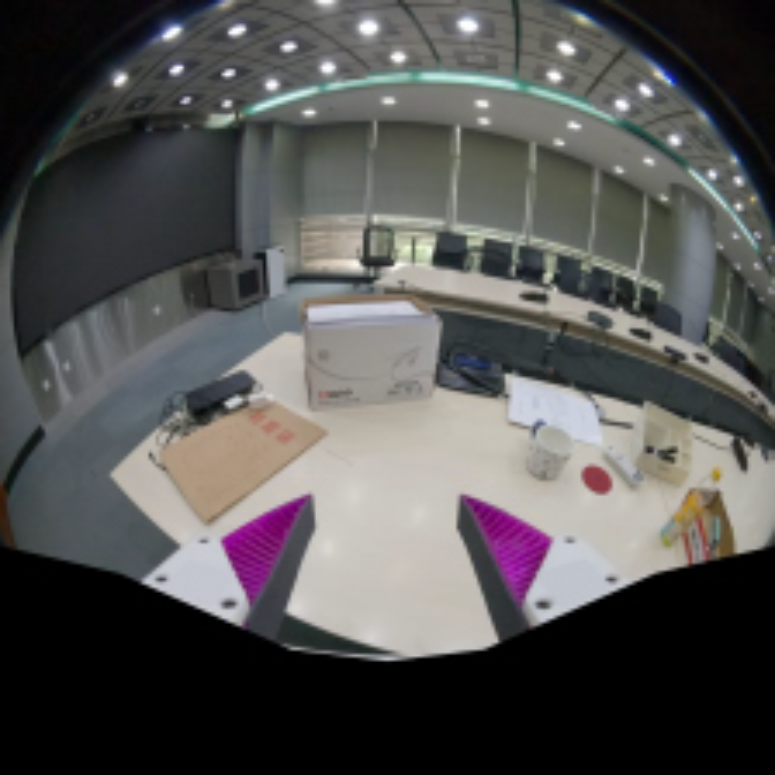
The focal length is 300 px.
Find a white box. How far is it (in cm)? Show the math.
Location: (371, 351)
Edge pixels: (306, 356), (437, 342)
Apparent size = √((437 - 306)² + (356 - 342)²) = 132 px
Physical size ≈ 30.5 cm
Depth = focal length · physical size / apparent size = 300 · 30.5 / 132 = 69.3 cm
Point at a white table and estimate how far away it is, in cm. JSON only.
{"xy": [382, 503], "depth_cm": 51.5}
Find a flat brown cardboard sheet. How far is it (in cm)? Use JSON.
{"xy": [243, 458], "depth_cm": 56.9}
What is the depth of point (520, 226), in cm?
441.8
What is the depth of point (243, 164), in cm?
297.4
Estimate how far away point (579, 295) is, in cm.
441.6
